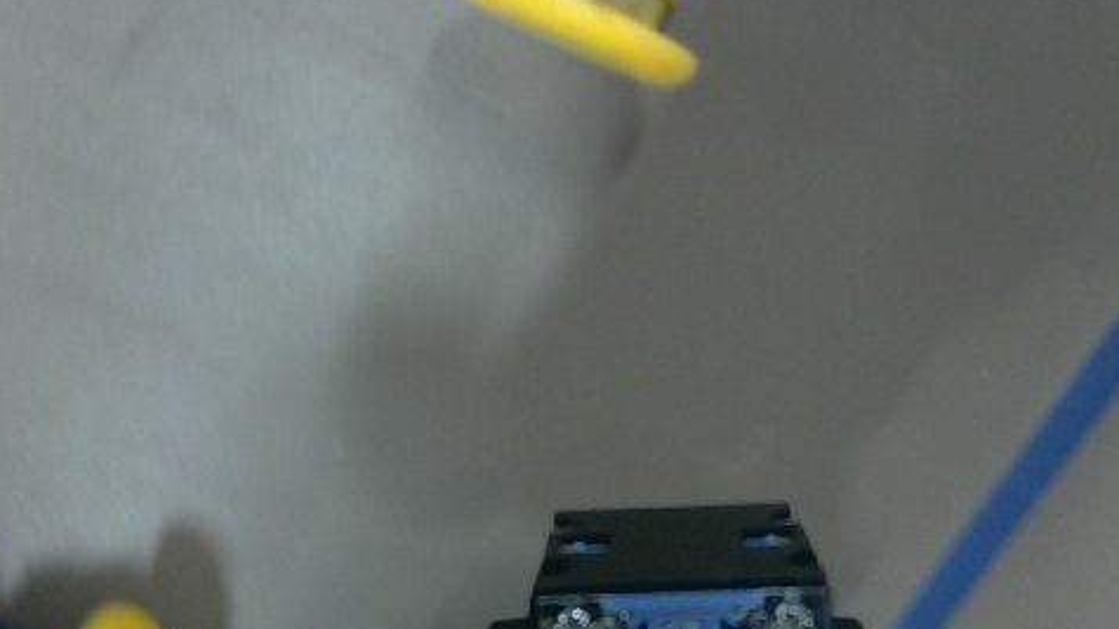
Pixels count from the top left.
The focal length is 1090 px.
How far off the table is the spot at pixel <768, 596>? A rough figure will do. Its height is 8 cm.
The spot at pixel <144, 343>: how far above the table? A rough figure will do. It's 0 cm up.
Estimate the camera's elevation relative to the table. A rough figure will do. It's 19 cm up.
